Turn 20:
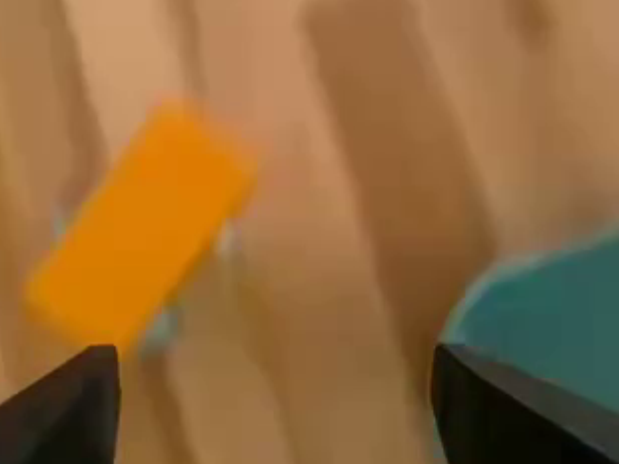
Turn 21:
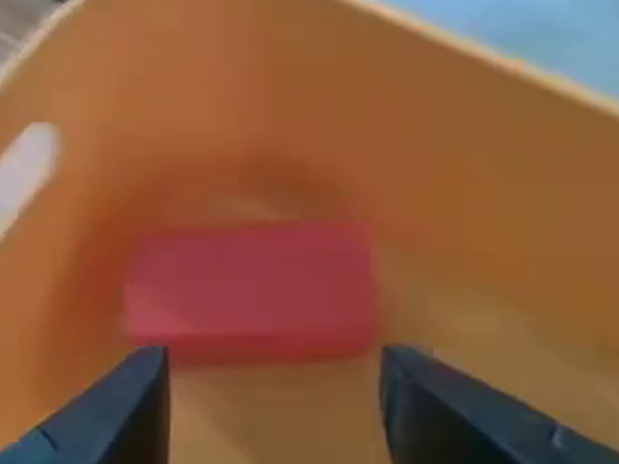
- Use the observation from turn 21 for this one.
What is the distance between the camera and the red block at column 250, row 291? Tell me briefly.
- Looks like 156 mm.
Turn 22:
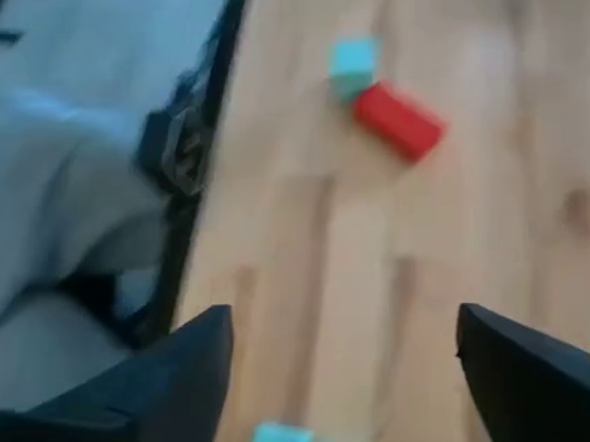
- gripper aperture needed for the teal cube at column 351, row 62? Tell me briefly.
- About 32 mm across.
